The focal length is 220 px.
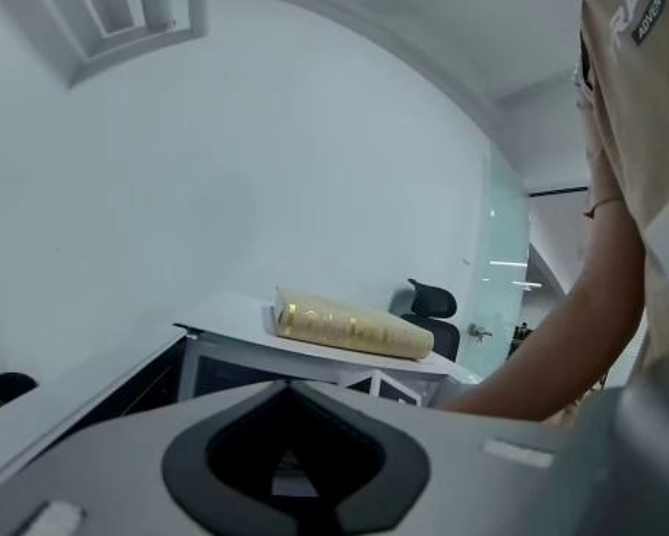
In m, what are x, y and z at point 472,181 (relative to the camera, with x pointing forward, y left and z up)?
(1.353, -0.930, 0.568)

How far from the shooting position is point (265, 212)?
30.85 inches

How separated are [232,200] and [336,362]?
28.01 inches

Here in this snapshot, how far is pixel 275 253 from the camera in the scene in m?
0.808

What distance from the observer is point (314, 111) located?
859mm

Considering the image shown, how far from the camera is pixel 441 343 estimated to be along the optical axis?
104.3 cm

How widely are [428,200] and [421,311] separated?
0.591 meters

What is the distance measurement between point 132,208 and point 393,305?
1.181m

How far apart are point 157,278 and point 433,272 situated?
4.221 feet

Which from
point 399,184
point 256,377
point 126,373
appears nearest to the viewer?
point 126,373

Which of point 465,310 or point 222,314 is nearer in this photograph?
point 222,314

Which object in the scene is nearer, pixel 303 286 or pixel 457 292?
pixel 303 286

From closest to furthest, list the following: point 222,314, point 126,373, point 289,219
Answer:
point 126,373, point 222,314, point 289,219

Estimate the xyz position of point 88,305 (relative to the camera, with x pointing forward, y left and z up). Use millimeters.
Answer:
(486, 868, -131)

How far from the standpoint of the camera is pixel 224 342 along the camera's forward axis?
196mm

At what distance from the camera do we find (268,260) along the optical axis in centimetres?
79.6

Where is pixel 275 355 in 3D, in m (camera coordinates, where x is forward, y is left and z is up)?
(0.211, 0.059, -0.091)

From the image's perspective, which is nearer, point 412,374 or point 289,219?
point 412,374

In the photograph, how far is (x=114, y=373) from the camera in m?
0.078

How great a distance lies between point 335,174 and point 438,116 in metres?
0.932

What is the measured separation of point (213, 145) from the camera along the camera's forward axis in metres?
0.685

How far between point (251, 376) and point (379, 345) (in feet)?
0.520

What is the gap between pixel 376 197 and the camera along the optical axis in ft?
3.284
